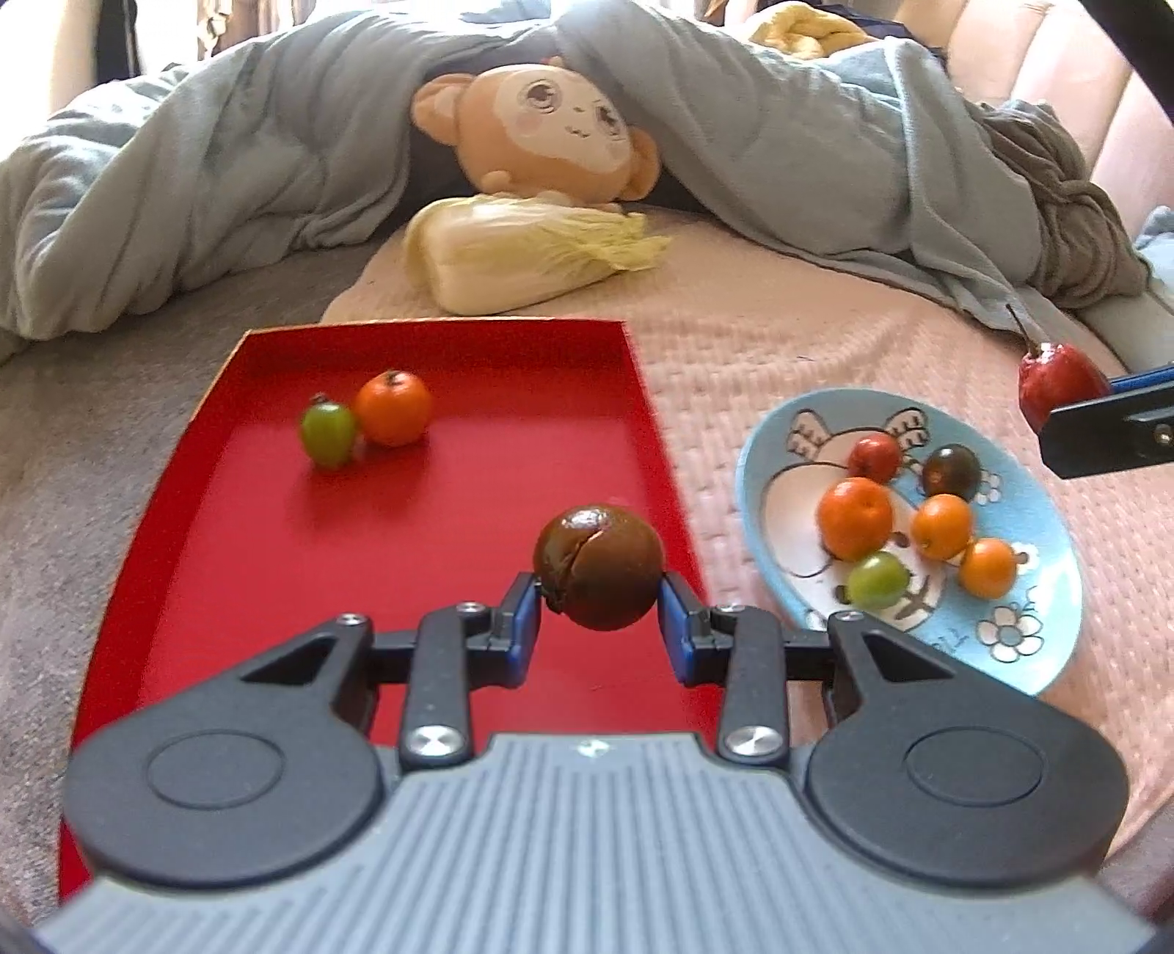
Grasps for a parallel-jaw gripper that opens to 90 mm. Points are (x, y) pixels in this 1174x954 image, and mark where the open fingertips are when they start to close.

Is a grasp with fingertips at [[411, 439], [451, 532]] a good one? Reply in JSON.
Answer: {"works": false, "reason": "finger_hits_object"}

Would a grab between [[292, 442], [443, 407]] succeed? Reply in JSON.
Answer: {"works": true}

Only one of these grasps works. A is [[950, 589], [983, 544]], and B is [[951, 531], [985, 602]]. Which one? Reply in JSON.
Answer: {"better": "A", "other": "finger_hits_object"}

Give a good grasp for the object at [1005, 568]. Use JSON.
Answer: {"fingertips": [[892, 514], [1018, 603]]}

